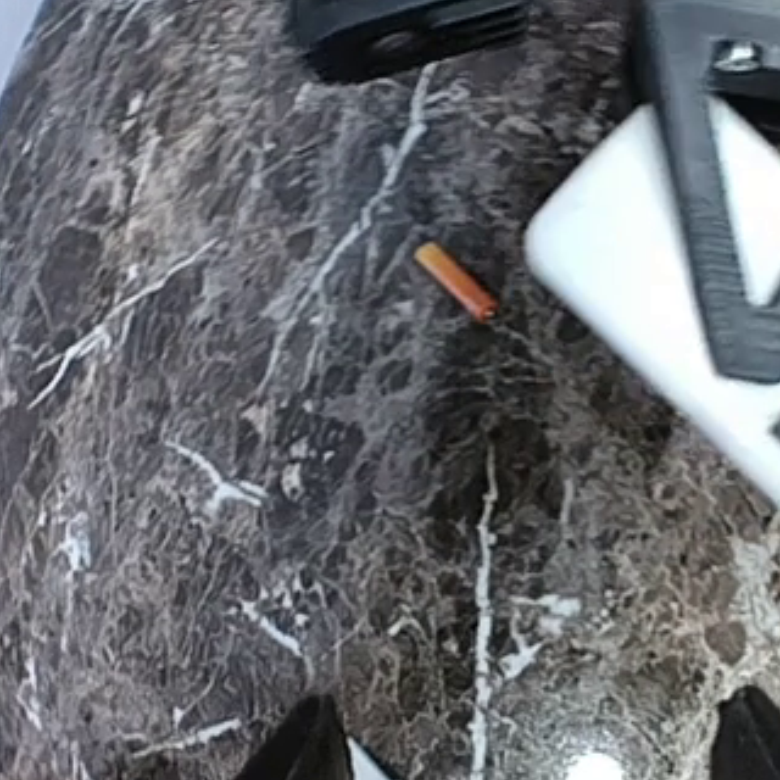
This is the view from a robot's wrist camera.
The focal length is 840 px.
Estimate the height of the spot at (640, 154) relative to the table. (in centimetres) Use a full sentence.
Relative to the table, the height of the spot at (640, 154) is 15.8 centimetres.
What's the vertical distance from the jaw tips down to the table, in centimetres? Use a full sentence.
To bring its tips level with the table, the hand must descend 21.6 centimetres.
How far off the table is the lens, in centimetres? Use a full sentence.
The camera is 31.3 centimetres above the table.
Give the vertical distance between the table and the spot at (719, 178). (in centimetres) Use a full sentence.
Relative to the table, the height of the spot at (719, 178) is 16.0 centimetres.
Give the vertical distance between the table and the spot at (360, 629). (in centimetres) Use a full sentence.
The spot at (360, 629) is 0.0 centimetres above the table.
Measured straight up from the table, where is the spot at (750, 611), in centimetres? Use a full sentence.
Relative to the table, the height of the spot at (750, 611) is 0.0 centimetres.
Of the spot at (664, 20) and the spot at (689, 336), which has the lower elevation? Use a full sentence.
Of the spot at (664, 20) and the spot at (689, 336), the spot at (689, 336) is lower.
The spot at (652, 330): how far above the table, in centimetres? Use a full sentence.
The spot at (652, 330) is 15.1 centimetres above the table.
